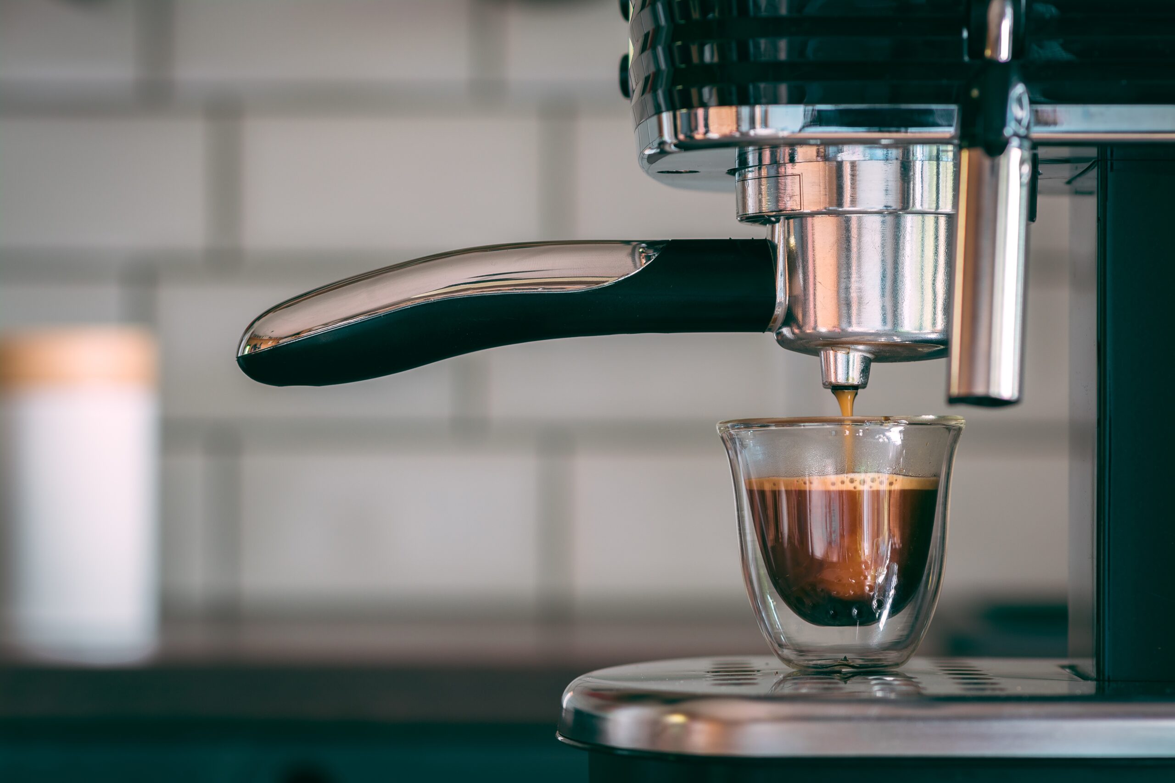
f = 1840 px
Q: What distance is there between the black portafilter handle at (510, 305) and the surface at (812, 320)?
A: 3.1in
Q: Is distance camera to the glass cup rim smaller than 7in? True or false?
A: false
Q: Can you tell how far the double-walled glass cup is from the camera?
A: 18.7in
